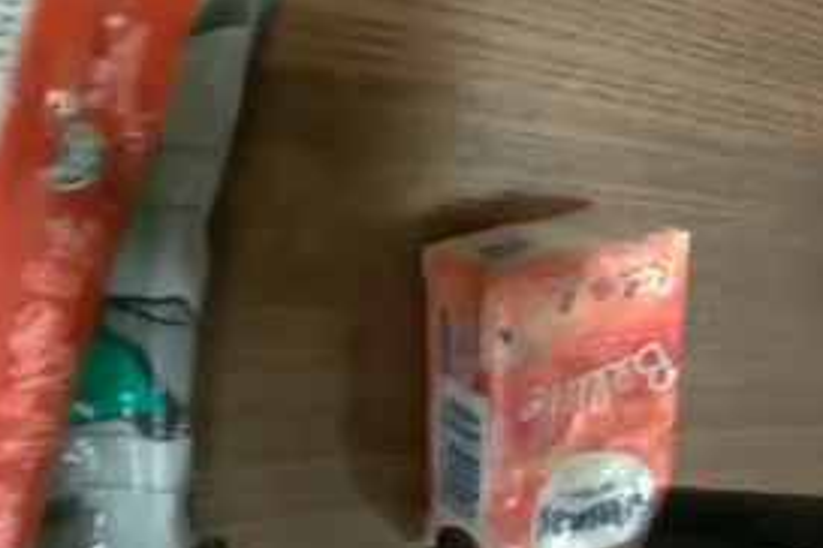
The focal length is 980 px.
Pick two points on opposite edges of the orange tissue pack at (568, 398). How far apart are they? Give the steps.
Actual span ~ 5.4 cm
Endpoints: (428, 401), (675, 396)
Apparent span = sqrt((675 - 428)**2 + (401 - 396)**2) = 247 px
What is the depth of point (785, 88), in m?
0.252
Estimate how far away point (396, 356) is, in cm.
20.7
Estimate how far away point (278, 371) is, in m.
0.193
